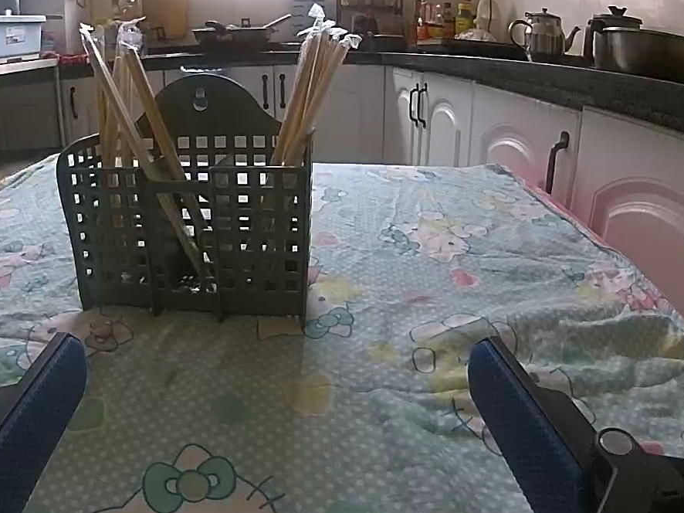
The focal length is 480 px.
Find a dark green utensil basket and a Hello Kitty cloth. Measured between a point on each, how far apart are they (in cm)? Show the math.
Dark green utensil basket: pixel (253, 236), depth: about 30.5 cm
Hello Kitty cloth: pixel (266, 512), depth: about 17.1 cm
Gap in the image plane: about 11.1 cm
Depth gap = 30.5 - 17.1 = 13.4 cm
Total distance = sqrt(gap in the image plane^2 + depth gap^2) = sqrt(11.1^2 + 13.4^2) = 17.4 cm
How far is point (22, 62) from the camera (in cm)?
148.5
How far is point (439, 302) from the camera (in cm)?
32.9
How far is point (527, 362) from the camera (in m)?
0.253
